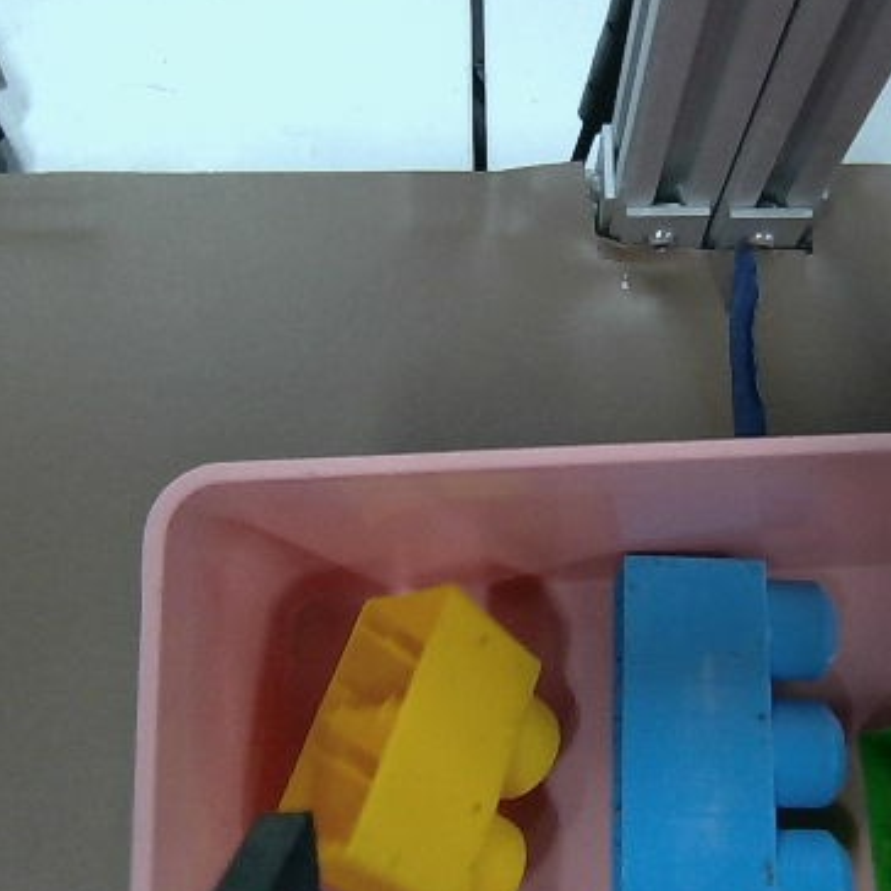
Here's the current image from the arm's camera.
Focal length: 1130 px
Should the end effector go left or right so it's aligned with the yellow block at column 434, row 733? left
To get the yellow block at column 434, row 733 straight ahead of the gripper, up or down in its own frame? down
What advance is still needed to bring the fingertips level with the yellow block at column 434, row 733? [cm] 10
